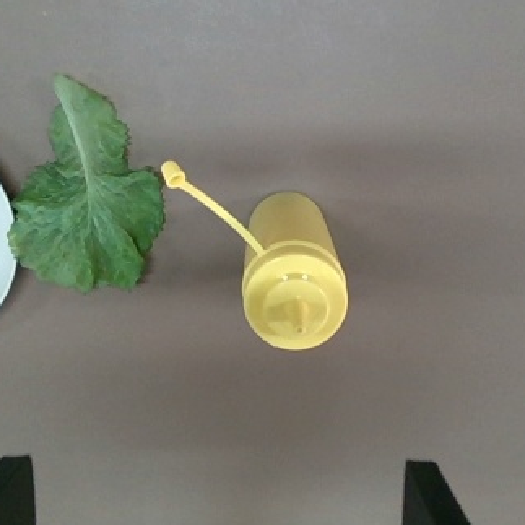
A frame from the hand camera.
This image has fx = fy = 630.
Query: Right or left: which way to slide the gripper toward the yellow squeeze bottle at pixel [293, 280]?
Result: right
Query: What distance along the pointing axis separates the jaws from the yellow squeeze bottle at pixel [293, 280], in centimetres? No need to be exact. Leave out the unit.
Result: 20
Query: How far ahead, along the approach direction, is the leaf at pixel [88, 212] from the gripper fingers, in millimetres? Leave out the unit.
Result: 347
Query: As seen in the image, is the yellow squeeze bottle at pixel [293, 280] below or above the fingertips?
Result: above
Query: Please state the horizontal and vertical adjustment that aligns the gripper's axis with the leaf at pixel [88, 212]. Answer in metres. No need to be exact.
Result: 0.13 left, 0.05 up
